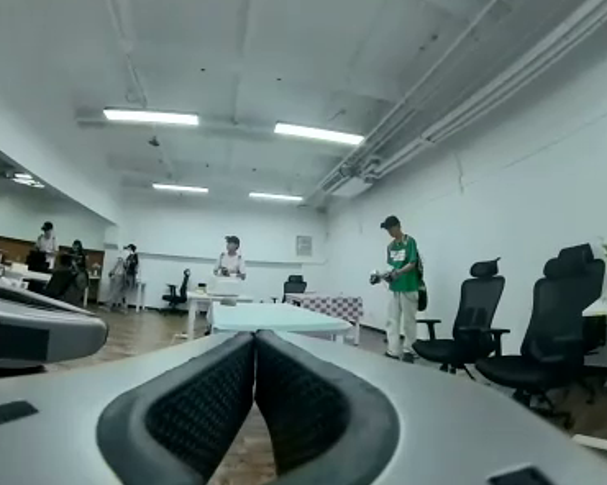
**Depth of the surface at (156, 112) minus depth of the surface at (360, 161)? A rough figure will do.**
-212 cm

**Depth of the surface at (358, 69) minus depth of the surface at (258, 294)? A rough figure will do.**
-312 cm

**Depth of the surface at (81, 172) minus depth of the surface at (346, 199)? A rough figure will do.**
-277 cm

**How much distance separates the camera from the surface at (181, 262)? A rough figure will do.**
542 cm

